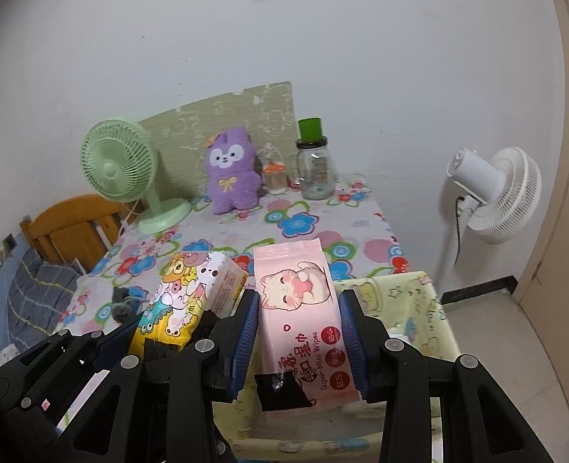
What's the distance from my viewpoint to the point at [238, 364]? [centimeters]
Depth: 7.5 cm.
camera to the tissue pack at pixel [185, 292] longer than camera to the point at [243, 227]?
no
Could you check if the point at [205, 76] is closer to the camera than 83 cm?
yes
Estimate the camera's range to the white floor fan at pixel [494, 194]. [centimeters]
That's 48.7 cm.
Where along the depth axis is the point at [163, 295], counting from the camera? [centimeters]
Approximately 12.3 cm.
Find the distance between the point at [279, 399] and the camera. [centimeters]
Roughly 9.1 cm.
